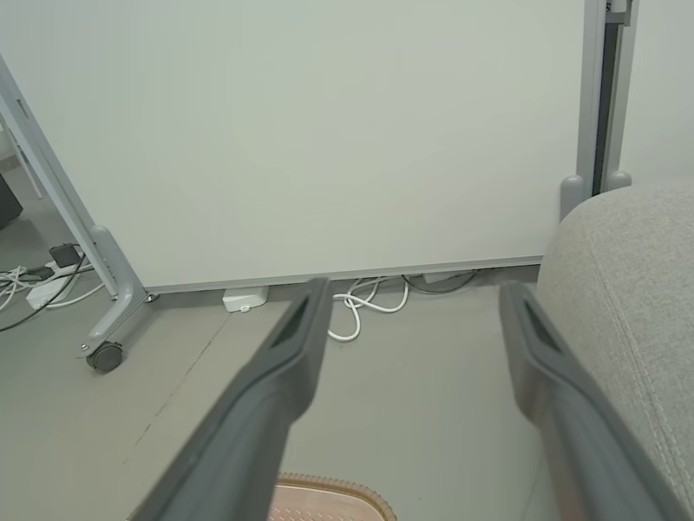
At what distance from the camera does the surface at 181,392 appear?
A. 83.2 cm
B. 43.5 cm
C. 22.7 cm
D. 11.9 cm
A

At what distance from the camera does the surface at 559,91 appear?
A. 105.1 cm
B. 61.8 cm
B

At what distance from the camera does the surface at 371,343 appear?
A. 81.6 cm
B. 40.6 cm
A

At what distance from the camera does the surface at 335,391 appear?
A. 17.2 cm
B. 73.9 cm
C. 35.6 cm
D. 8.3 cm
B

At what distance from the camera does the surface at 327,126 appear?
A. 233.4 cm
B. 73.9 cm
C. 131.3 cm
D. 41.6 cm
B

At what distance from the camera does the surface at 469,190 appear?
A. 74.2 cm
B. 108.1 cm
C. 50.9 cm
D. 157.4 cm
A

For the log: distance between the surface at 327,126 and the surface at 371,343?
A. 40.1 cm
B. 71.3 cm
A

